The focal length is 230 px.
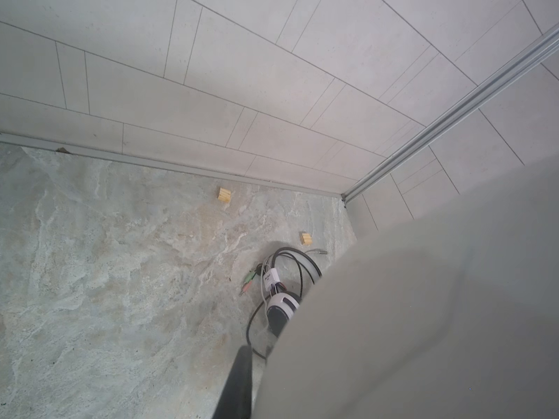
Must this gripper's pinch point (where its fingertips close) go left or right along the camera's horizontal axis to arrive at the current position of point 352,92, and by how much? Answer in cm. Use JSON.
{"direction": "right", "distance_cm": 17.9}

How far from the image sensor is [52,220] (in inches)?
15.23

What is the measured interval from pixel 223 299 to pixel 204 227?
0.543ft

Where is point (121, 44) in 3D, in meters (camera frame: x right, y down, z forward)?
(-0.263, -0.255, 0.379)

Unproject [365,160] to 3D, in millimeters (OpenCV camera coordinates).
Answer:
(287, -153, 842)

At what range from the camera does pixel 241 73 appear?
0.48 meters

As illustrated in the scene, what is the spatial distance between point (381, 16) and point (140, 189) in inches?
22.71

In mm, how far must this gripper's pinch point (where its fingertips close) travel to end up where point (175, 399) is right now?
403

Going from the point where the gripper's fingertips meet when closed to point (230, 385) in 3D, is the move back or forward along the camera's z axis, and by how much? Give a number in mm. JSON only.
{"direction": "back", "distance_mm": 21}

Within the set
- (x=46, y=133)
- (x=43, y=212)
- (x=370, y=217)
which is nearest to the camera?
(x=43, y=212)

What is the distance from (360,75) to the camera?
22.01 inches

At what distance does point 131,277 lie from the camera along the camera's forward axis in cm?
41.5

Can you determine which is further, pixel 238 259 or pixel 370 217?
pixel 370 217

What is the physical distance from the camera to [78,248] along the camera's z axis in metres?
0.39

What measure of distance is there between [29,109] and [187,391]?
570mm

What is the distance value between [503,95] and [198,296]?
869 millimetres

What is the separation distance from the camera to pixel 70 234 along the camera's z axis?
391 millimetres

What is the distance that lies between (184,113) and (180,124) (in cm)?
3.0

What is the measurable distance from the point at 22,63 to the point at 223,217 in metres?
0.44

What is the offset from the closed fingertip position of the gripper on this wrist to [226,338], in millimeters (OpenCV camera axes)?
(-99, 191, 368)

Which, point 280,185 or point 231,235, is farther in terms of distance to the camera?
point 280,185

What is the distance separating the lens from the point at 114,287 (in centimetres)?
39.1

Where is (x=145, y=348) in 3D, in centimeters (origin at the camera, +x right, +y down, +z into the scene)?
(-23.3, 22.6, 37.5)

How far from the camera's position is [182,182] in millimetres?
578

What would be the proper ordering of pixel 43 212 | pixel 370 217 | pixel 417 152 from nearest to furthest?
pixel 43 212
pixel 417 152
pixel 370 217

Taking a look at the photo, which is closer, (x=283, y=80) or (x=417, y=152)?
(x=283, y=80)

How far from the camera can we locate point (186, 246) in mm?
503
